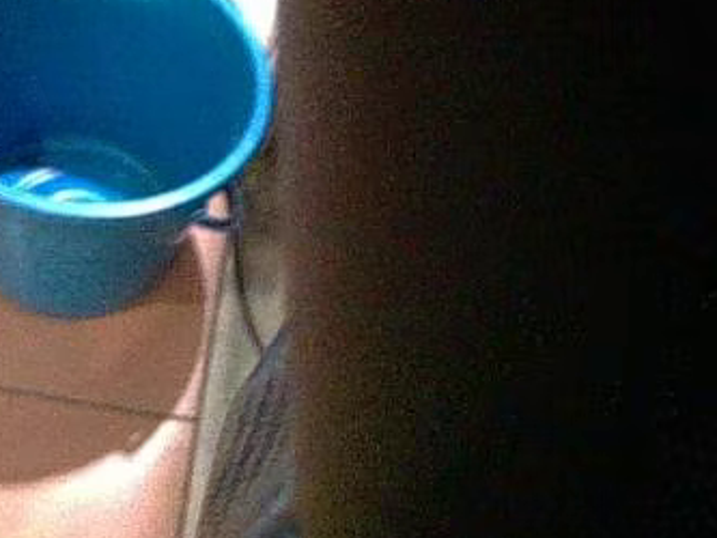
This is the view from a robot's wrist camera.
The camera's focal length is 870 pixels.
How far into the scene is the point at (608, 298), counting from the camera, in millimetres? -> ~56 mm
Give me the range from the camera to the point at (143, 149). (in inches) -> ~32.7 in
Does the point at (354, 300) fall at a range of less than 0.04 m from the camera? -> No
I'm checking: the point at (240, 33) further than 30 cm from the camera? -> Yes
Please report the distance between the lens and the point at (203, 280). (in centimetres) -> ~87.9 cm
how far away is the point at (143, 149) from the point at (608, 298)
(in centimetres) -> ~81.4 cm
